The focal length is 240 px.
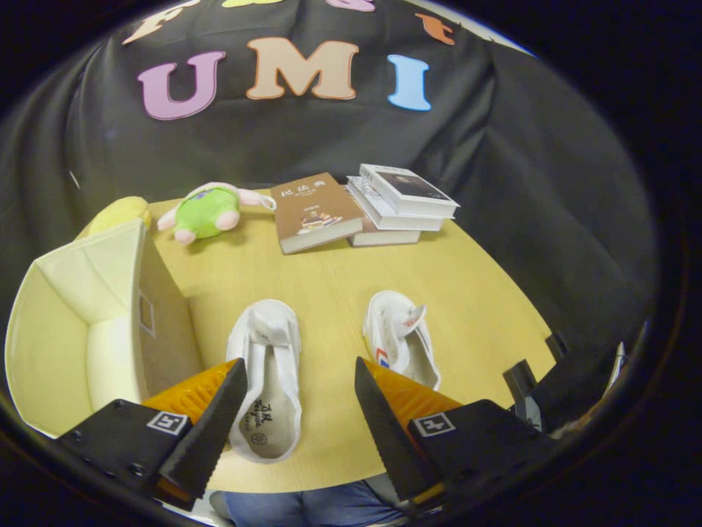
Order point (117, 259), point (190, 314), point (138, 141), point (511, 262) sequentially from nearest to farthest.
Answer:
point (117, 259)
point (190, 314)
point (138, 141)
point (511, 262)

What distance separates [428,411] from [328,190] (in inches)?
22.08

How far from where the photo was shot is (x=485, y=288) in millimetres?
466

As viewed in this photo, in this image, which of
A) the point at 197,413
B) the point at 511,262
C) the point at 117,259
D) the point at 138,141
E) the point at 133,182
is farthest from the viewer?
the point at 511,262

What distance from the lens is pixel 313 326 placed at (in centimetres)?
34.0

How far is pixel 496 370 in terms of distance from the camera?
31.3 centimetres

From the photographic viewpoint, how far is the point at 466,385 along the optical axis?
290 millimetres

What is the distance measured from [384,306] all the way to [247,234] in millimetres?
339

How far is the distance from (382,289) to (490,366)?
0.257m

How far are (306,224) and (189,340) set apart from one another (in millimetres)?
316

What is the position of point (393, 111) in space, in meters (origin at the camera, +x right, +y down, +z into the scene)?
(0.187, -0.646, 0.715)

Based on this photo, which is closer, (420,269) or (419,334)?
(419,334)

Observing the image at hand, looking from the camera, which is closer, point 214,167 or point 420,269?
point 420,269

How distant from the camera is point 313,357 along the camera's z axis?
0.299 meters

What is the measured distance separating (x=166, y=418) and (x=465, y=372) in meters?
0.382

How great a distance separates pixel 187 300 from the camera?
31.5cm

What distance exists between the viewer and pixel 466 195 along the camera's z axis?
40.22 inches

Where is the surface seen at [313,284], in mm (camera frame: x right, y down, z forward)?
(-64, 41, 405)

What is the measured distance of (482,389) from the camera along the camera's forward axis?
28.5 centimetres

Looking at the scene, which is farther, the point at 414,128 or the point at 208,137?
the point at 414,128

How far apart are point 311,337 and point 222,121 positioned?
2.685ft

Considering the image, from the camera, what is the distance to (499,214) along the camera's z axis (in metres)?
0.890

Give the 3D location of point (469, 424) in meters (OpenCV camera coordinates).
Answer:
(0.048, 0.065, 0.060)
